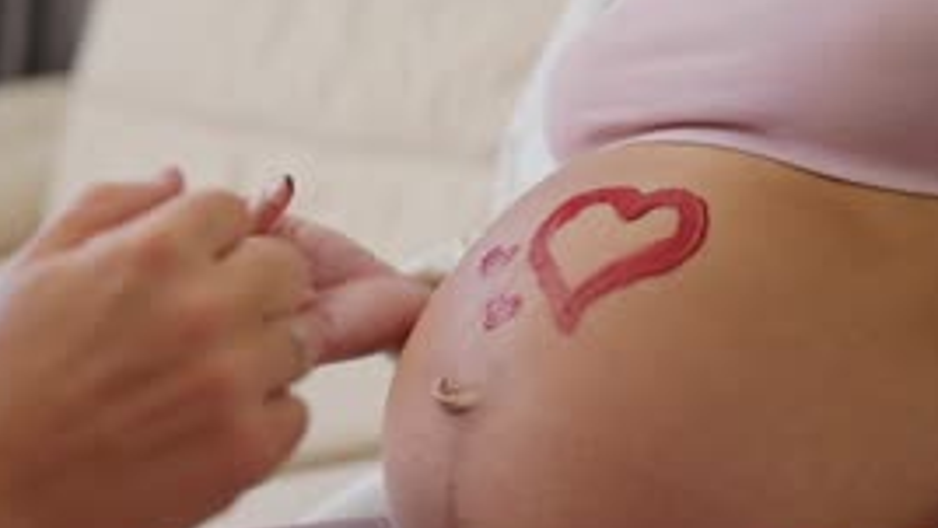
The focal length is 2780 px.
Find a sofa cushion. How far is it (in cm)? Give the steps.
Position in the image: (306, 71)
Edge pixels: (75, 71), (523, 78)
Size in the image = √((523 - 75)² + (78 - 71)²) = 448 px
Actual size ≈ 43.1 cm
Distance = focal length · actual size / size in the image = 2780 · 43.1 / 448 = 267.5 cm
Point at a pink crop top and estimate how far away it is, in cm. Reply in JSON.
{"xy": [803, 33], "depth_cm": 150.7}
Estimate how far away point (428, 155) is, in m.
2.568
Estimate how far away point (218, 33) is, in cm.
278.7
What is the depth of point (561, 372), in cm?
144.5
